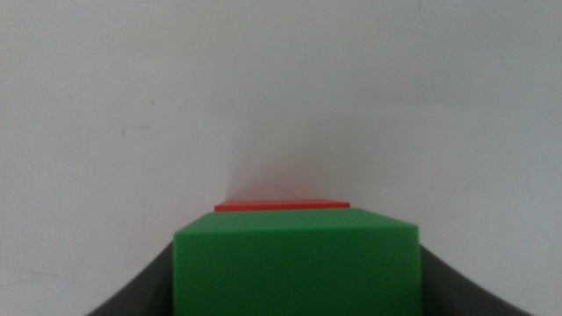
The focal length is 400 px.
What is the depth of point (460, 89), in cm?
20.4
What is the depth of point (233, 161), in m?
0.191
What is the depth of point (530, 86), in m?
0.207
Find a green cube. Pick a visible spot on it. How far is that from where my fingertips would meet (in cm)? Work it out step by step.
Where the fingertips would meet: at (297, 255), depth ≈ 11.9 cm
Green cube: at (311, 262), depth ≈ 9.1 cm
Forward = object depth - fingertip depth = 9.1 - 11.9 = -2.8 cm
Right of the fingertips ≈ 0.2 cm
Down from the fingertips ≈ -0.5 cm
Total distance = √(forward² + right² + down²) = √((-2.8)² + 0.2² + (-0.5)²) = 2.9 cm
